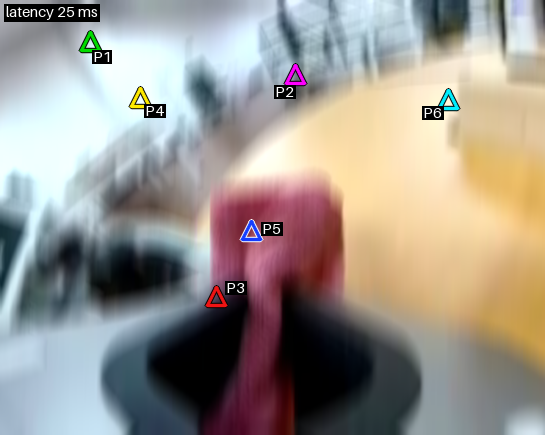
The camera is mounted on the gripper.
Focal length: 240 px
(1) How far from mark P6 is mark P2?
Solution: 3.391 m
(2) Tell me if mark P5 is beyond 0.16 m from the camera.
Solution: no
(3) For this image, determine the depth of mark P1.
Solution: 2.337 m
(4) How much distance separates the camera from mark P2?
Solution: 3.095 m
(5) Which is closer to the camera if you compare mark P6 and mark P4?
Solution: mark P6
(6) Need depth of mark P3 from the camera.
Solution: 0.095 m
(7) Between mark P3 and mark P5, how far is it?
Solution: 0.035 m
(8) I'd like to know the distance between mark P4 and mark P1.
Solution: 1.201 m
